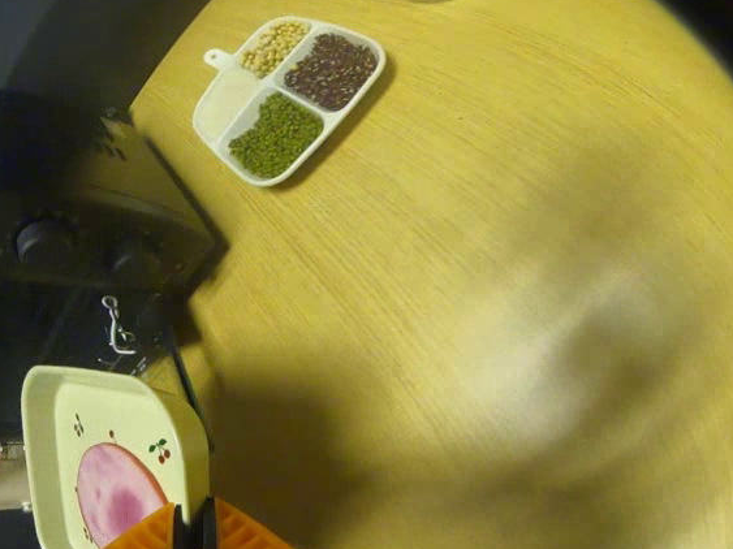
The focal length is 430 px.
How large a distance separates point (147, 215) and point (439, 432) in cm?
22.5

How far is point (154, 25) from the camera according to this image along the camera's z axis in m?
0.387

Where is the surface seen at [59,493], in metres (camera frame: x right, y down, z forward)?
(-0.164, 0.144, 0.159)

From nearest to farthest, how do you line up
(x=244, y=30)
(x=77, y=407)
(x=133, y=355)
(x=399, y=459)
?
(x=77, y=407) < (x=399, y=459) < (x=133, y=355) < (x=244, y=30)

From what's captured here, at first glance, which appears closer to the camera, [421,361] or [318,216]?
[421,361]

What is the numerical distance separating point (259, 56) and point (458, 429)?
33.8 centimetres

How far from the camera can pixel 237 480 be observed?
0.259 m

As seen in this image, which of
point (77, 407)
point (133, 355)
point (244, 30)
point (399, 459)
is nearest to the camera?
point (77, 407)

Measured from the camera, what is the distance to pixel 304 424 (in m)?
0.245

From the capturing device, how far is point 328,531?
217mm

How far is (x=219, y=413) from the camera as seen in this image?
28.1 cm

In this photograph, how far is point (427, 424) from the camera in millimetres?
210

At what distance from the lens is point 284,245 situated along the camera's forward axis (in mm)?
282

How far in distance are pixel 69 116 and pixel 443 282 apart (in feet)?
1.161

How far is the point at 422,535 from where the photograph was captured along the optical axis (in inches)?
7.51

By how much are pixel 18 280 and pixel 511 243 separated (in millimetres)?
288

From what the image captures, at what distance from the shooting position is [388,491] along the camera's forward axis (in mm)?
209

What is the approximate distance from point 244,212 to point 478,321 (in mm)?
195

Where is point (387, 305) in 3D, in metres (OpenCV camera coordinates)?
(0.012, 0.019, 0.237)

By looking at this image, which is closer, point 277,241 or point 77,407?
point 77,407

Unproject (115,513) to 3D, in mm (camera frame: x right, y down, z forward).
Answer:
(-101, 121, 131)

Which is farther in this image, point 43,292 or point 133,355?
point 133,355

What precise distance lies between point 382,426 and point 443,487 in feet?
0.175
